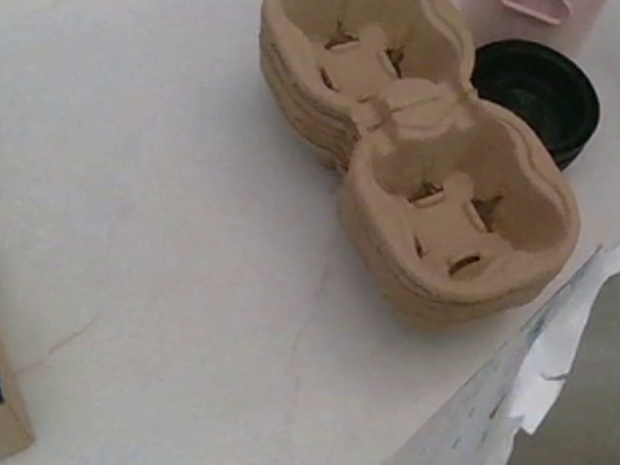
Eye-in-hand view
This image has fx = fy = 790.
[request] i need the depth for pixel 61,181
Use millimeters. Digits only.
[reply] 451
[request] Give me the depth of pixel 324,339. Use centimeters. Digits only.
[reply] 42.2
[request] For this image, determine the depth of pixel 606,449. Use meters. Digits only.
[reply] 0.303
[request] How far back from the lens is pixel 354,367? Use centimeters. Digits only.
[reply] 41.6
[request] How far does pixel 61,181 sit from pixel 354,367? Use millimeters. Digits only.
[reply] 192
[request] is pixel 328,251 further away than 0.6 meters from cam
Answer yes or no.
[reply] no
